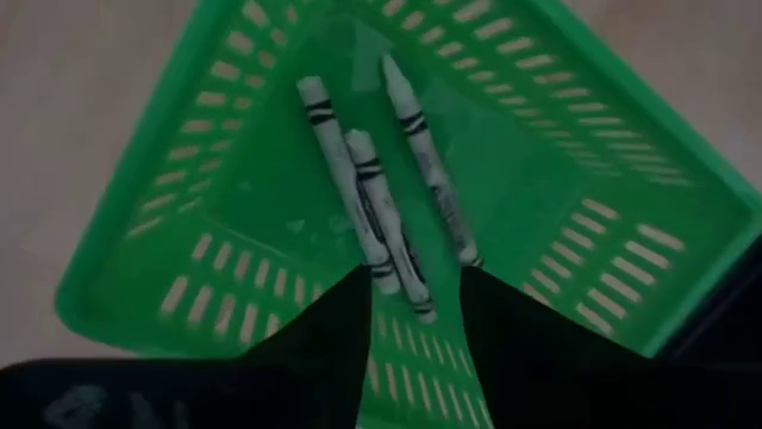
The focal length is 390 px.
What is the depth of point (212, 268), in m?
0.116
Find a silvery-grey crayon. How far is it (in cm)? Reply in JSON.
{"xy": [372, 176], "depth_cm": 13.3}
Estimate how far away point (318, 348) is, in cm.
6.1
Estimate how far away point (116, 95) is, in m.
0.119
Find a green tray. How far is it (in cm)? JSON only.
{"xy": [612, 212], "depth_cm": 14.0}
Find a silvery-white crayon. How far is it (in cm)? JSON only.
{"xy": [313, 93], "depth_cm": 12.2}
